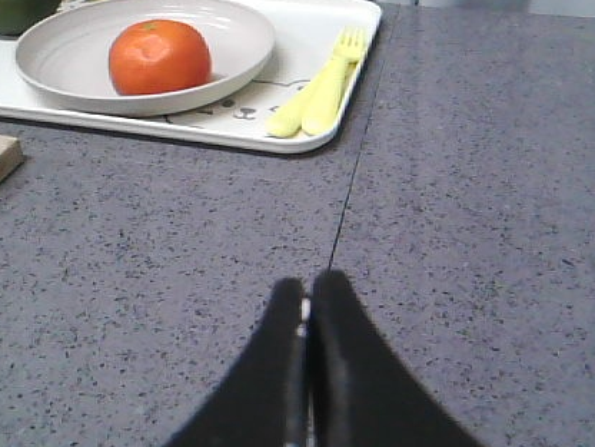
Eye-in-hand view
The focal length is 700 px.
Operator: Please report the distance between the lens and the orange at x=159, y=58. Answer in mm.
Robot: 472 millimetres
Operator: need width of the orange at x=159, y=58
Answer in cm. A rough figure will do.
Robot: 7 centimetres
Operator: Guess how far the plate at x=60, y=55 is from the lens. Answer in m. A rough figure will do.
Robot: 0.58 metres
